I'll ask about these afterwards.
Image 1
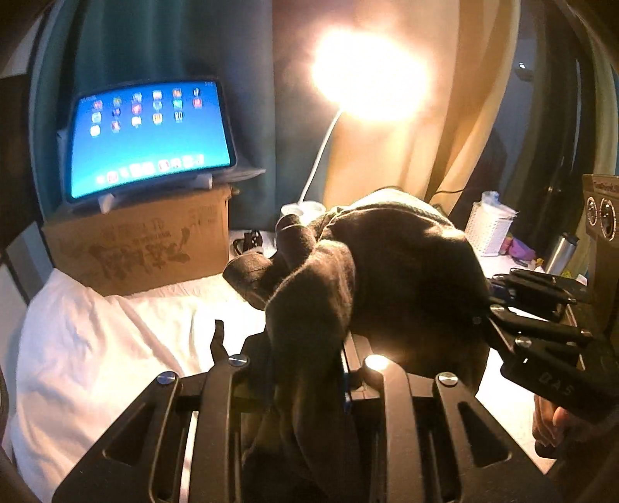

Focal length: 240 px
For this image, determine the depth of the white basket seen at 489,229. 472 millimeters
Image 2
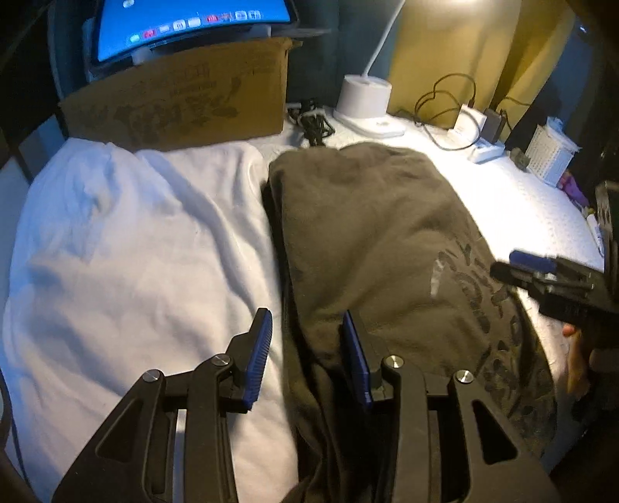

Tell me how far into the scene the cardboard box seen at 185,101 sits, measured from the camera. 188 millimeters
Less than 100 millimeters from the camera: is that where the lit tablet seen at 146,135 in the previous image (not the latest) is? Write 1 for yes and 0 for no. 0
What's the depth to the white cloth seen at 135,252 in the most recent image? 122 millimeters
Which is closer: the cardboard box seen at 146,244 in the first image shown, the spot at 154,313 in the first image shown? the spot at 154,313 in the first image shown
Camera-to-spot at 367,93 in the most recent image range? 280 millimeters
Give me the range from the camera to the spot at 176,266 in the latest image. 132 millimeters
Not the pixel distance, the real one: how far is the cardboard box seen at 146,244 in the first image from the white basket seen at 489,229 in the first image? 703 millimeters
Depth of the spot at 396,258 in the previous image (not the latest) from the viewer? 122 millimeters
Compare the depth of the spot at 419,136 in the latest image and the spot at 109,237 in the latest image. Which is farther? the spot at 419,136 in the latest image
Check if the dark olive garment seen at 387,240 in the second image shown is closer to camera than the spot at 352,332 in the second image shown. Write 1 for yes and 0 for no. 0
